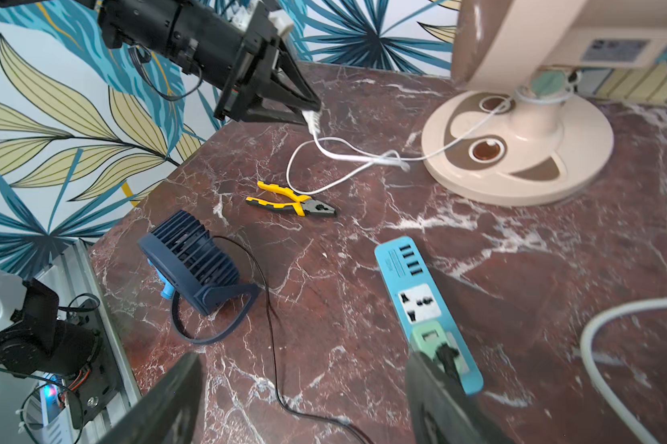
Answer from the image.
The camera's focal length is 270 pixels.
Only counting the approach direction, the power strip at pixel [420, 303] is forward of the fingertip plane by 16cm.
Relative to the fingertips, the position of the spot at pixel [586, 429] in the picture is lower.
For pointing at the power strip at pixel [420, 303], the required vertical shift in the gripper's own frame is down.
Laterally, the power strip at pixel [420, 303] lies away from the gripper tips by 13cm right.
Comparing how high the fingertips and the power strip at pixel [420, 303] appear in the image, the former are lower.
